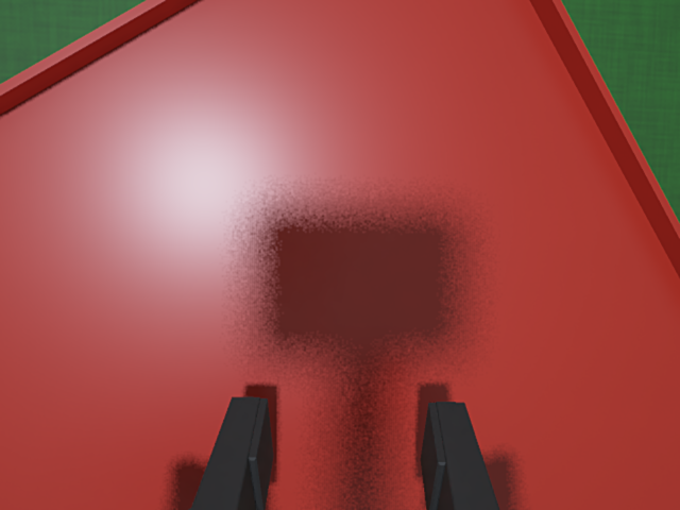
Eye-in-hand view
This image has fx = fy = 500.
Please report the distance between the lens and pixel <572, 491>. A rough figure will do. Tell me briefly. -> Roughly 146 mm.
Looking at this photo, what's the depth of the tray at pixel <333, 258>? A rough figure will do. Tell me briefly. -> About 133 mm from the camera.
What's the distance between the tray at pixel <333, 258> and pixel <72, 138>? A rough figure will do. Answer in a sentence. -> It comes to 71 mm.
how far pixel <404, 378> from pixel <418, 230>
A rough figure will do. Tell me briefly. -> Estimated: 41 mm.
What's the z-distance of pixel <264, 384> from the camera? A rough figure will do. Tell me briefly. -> Roughly 132 mm from the viewpoint.
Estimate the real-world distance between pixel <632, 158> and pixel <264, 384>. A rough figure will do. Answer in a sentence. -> The distance is about 116 mm.
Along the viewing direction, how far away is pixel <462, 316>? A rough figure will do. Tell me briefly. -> Roughly 139 mm.
